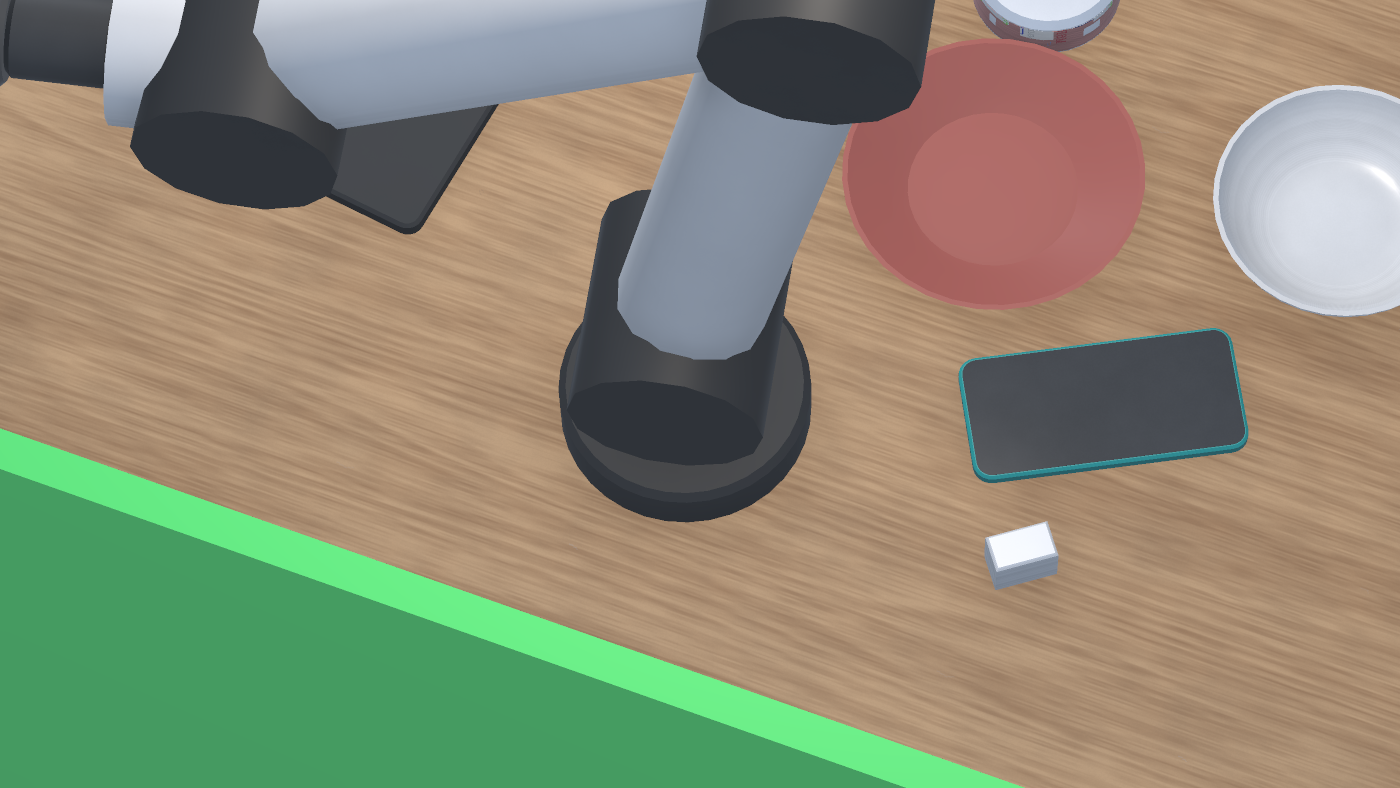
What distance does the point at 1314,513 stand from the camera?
327.7 centimetres

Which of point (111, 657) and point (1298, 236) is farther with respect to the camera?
point (1298, 236)

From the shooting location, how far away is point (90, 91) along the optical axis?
3399 mm

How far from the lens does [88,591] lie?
3.061m

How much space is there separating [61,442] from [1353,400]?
0.711 m

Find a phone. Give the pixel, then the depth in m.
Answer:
(1103, 405), 3.297 m

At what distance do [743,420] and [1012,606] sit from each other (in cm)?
19.9

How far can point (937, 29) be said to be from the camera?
3404 mm

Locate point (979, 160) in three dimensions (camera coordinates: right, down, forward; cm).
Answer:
(15.6, -13.1, 336.5)

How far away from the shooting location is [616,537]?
3.280 meters

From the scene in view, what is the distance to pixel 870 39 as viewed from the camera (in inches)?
108.47

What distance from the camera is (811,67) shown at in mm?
2790

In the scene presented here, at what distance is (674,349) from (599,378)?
0.044m

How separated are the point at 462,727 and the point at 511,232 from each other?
416mm

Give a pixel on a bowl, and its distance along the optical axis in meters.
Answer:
[1317, 200], 3.351 meters

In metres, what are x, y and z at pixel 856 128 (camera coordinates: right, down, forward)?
(0.087, -0.148, 3.353)

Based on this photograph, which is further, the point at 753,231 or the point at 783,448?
the point at 783,448

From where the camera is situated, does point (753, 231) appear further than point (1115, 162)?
No

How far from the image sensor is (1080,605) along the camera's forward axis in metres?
3.257
